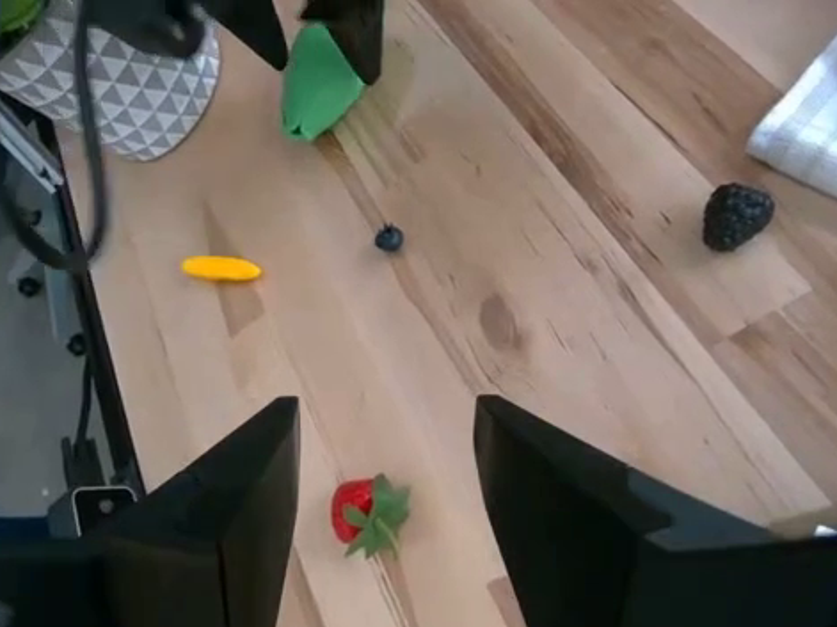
Input: In the direction the gripper is pointing, how far off is the red toy strawberry at <365, 512>?
Output: For the fingertips to be even with the red toy strawberry at <365, 512>, the arm must advance 12.3cm.
Input: Please tell me how far I should go up or down in the tool frame to center on the red toy strawberry at <365, 512>.
Output: Looking through the wrist camera, the vertical separation between the gripper's forward line and the red toy strawberry at <365, 512> is 12.1cm down.
